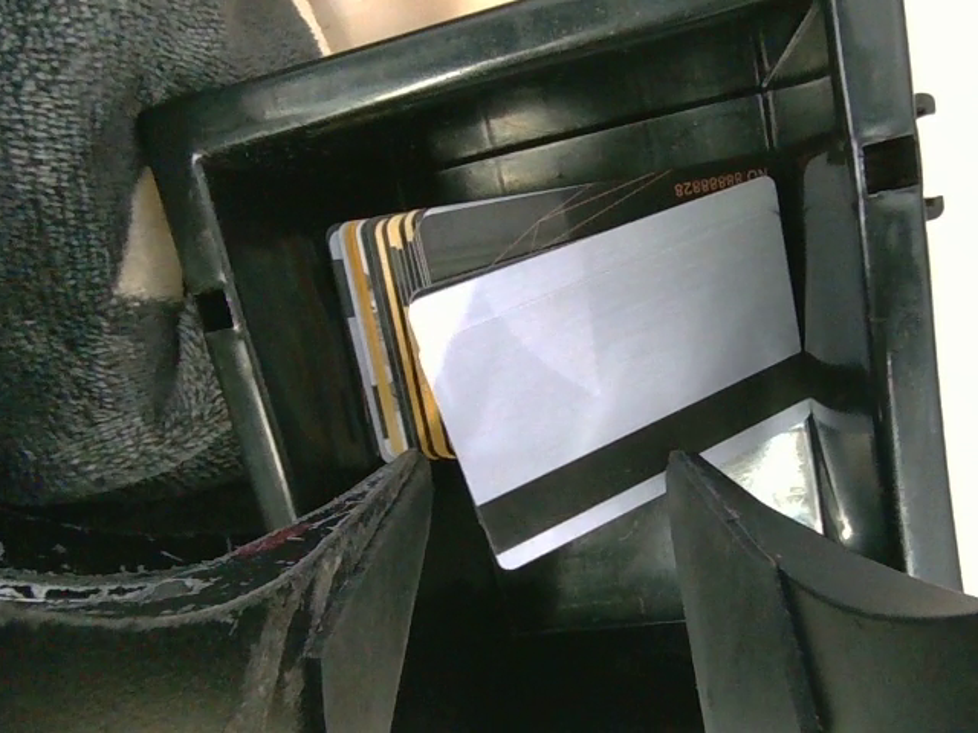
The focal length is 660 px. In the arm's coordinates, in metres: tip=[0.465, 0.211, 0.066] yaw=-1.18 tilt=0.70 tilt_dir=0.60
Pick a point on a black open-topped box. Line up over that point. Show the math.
Black open-topped box: pixel (269, 145)
Where the gripper would land: (551, 461)
Offset right in the picture ≈ -0.050 m
Offset up in the picture ≈ 0.066 m
Picture right, in the arm's axes = (cos(yaw), sin(yaw)) = (cos(-1.18), sin(-1.18)) = (0.381, -0.925)
Picture up, in the arm's axes = (-sin(yaw), cos(yaw)) = (0.925, 0.381)
Move = offset right × picture right + offset up × picture up = -0.050 × (0.381, -0.925) + 0.066 × (0.925, 0.381) = (0.042, 0.071) m
Goal = tip + move = (0.465, 0.211) + (0.042, 0.071) = (0.507, 0.282) m
Length of the move = √(0.042² + 0.071²) = 0.082 m
Lined up already (within 0.02 m)? 0.082 ≥ 0.02, so no
